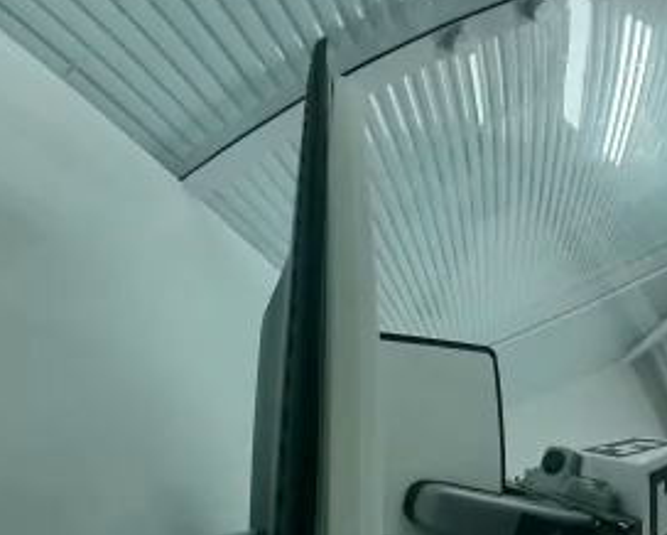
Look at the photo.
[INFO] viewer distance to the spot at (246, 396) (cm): 33.8
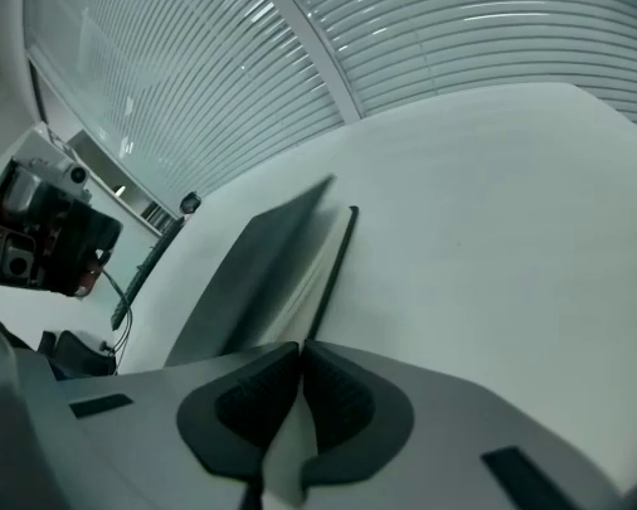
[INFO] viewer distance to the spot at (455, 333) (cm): 9.1
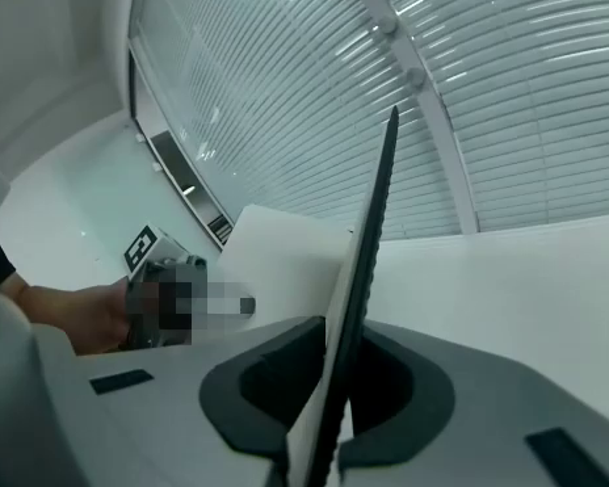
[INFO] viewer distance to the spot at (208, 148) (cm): 85.8
